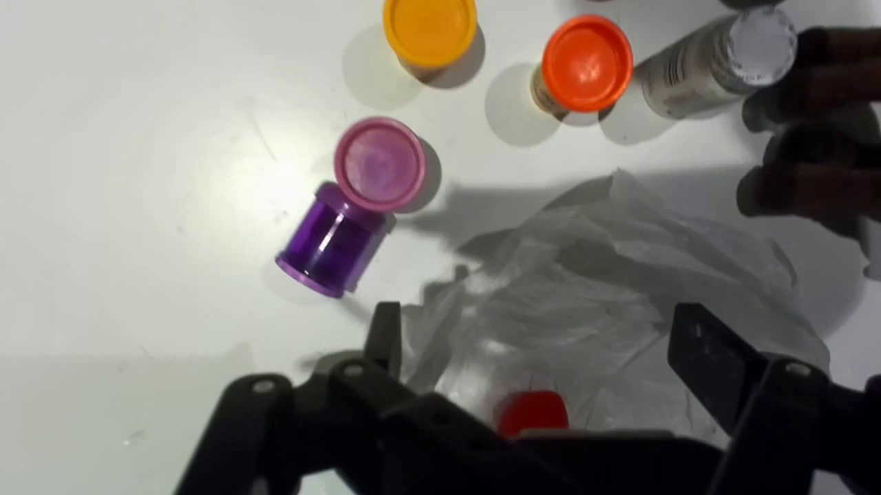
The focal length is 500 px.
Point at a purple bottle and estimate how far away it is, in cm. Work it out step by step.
Position in the image: (325, 255)
Edge pixels: (300, 222), (366, 263)
Apparent span = √((366 − 300)² + (263 − 222)²) = 78 px
Actual span ≈ 4.5 cm
Depth = focal length × actual span ÷ apparent span = 500 × 4.5 ÷ 78 = 28.8 cm
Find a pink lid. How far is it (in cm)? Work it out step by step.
Position in the image: (380, 155)
Edge pixels: (380, 117), (380, 210)
Apparent span = 210 − 117 = 93 px
Actual span ≈ 5.0 cm
Depth = focal length × actual span ÷ apparent span = 500 × 5.0 ÷ 93 = 26.9 cm
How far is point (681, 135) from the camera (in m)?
0.35
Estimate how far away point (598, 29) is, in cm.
27.8
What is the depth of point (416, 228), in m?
0.34
